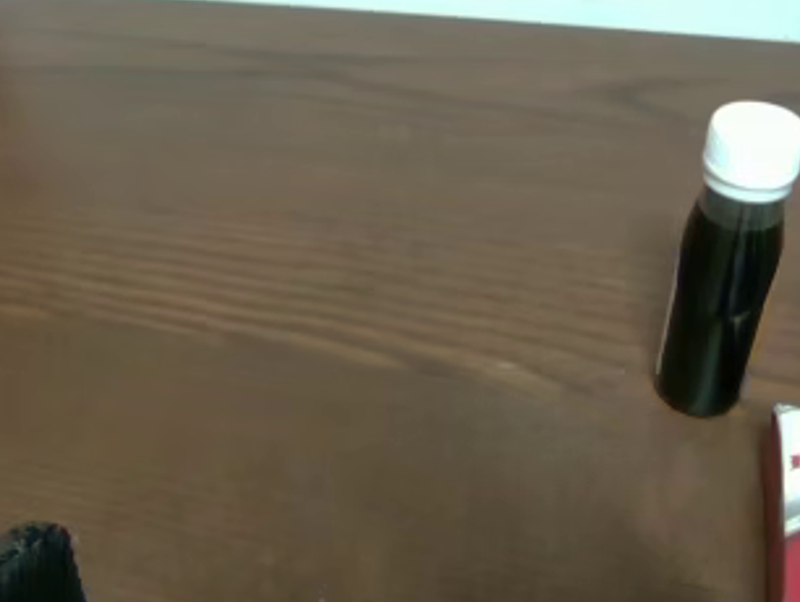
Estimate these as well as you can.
the bottle at [756, 132] distance to camera: 0.253m
the bottle at [756, 132] width (real): 0.031m
